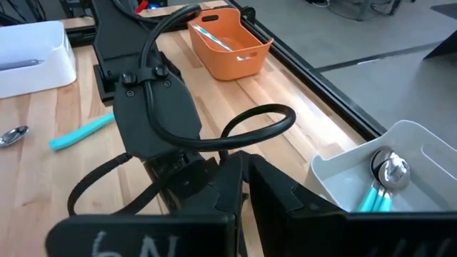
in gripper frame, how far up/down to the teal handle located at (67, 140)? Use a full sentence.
The TCP, moving up or down in the end effector's frame to center on the teal handle located at (67, 140), needs to go 9.3 centimeters down.
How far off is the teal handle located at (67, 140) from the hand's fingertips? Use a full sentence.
The separation between the fingertips and the teal handle located at (67, 140) measures 36.7 centimeters.
